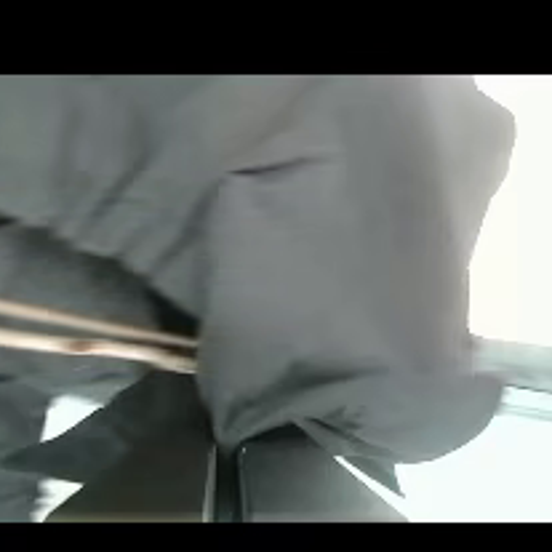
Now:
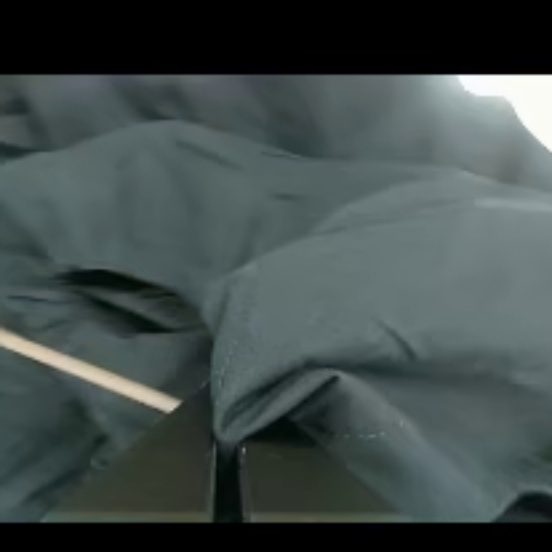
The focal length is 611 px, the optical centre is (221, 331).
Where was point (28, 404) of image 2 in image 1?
out of view
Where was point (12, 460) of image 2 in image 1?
out of view
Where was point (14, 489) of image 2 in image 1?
out of view
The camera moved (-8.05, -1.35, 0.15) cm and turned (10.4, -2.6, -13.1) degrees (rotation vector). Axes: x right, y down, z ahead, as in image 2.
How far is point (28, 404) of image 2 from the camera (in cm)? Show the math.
Same point in image 1: out of view, so can't triangulate
Depth ≈ 48.8 cm
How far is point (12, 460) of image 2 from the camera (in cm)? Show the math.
Same point in image 1: out of view, so can't triangulate
Depth ≈ 49.1 cm
